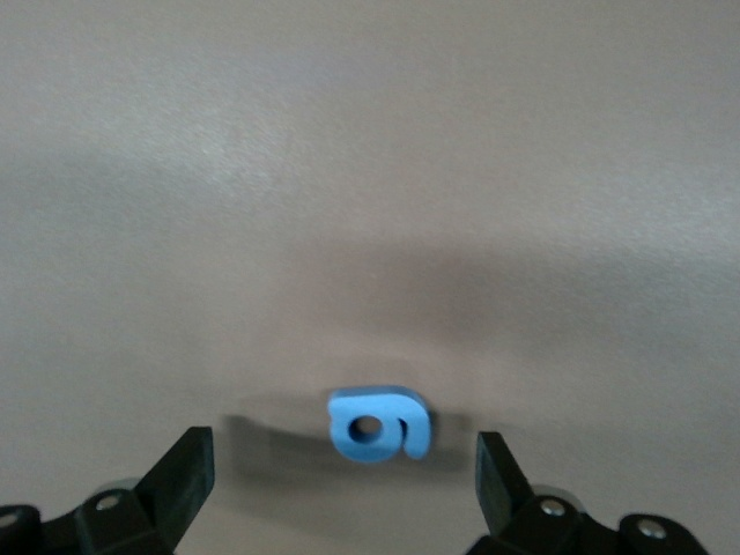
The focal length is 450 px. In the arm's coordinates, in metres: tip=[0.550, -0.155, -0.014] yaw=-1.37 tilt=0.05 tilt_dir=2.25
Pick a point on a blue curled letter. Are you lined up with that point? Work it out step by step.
Blue curled letter: pixel (399, 407)
Spot straight below the gripper: (345, 451)
Error right in the picture ≈ 0.020 m
Error up in the picture ≈ 0.023 m
Picture right, in the arm's axes = (cos(yaw), sin(yaw)) = (cos(-1.37), sin(-1.37)) = (0.199, -0.980)
Picture up, in the arm's axes = (-sin(yaw), cos(yaw)) = (0.980, 0.199)
Move = error right · picture right + error up · picture up = 0.020 · (0.199, -0.980) + 0.023 · (0.980, 0.199) = (0.027, -0.015) m
New position = tip + move = (0.550, -0.155) + (0.027, -0.015) = (0.577, -0.170) m
Length of the move = √(0.027² + (-0.015)²) = 0.031 m
Lined up (within 0.02 m)? 0.031 ≥ 0.02, so no
